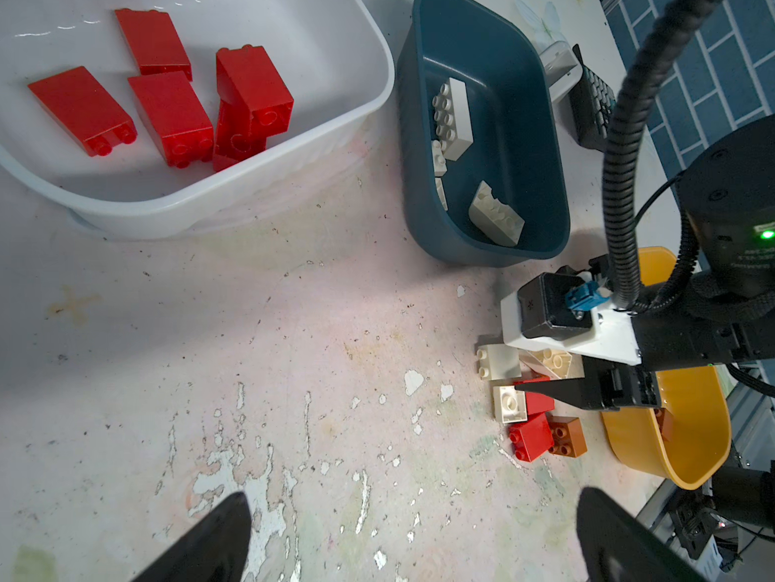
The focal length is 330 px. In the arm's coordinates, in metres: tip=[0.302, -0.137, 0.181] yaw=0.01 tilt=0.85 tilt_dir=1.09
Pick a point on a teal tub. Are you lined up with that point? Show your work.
Teal tub: pixel (511, 139)
Going straight down, the gripper lands at: (297, 444)
Error right in the image ≈ 0.217 m
Error up in the image ≈ 0.308 m
Image right, in the arm's axes = (cos(yaw), sin(yaw)) = (cos(0.01), sin(0.01)) = (1.000, 0.010)
Image up, in the arm's axes = (-sin(yaw), cos(yaw)) = (-0.010, 1.000)
Move = error right · image right + error up · image up = 0.217 · (1.000, 0.010) + 0.308 · (-0.010, 1.000) = (0.214, 0.310) m
Goal = tip + move = (0.302, -0.137) + (0.214, 0.310) = (0.516, 0.173) m
Length of the move = √(0.214² + 0.310²) = 0.377 m
Lined up (within 0.02 m)? 0.377 ≥ 0.02, so no
